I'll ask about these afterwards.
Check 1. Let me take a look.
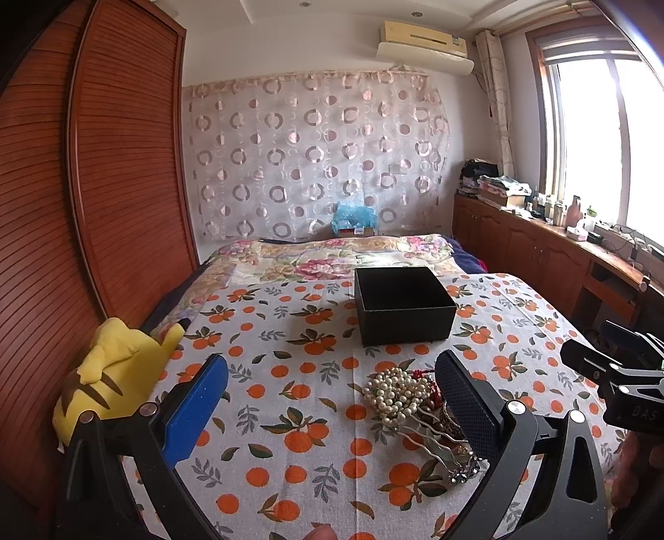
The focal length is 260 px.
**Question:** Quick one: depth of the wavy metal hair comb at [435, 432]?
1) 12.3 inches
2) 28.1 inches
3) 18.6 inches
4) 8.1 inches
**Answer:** 4

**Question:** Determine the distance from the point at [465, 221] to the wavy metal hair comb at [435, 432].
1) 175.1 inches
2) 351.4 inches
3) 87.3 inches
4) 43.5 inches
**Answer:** 3

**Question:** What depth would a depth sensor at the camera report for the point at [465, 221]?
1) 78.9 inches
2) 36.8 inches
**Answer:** 1

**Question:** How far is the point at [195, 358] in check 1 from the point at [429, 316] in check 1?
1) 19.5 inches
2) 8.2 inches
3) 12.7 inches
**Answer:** 3

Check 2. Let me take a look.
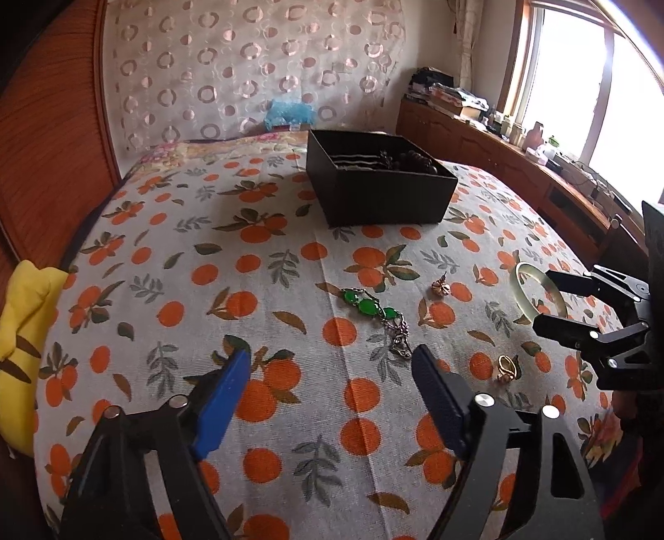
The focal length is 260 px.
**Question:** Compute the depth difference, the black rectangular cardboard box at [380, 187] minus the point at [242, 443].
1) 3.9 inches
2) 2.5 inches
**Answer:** 1

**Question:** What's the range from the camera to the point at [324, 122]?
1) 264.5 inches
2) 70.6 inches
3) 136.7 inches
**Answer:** 2

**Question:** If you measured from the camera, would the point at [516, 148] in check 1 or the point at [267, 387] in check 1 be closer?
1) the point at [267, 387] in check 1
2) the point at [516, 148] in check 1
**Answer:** 1

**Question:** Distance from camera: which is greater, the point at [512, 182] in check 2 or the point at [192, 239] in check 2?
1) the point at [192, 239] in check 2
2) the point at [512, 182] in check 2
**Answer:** 2

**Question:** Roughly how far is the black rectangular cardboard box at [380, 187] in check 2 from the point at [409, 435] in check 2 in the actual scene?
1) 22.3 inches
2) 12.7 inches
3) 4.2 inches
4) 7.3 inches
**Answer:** 4

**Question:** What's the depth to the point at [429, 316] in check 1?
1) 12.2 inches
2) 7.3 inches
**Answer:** 1

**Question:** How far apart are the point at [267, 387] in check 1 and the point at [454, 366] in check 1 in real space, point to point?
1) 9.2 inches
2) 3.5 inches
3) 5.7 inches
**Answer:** 1

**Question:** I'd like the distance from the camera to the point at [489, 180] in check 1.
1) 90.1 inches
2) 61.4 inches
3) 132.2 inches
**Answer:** 2

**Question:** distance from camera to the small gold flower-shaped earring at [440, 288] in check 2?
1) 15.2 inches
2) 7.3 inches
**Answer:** 2

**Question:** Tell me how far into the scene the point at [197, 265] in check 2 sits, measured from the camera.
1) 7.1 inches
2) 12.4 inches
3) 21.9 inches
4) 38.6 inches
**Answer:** 1

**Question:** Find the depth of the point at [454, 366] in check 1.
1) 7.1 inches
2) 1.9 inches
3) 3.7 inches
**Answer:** 3

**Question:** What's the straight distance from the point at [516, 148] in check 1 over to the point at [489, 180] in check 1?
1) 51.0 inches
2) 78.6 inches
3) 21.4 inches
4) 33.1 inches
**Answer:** 3

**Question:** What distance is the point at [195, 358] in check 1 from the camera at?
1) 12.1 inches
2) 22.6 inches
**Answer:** 1

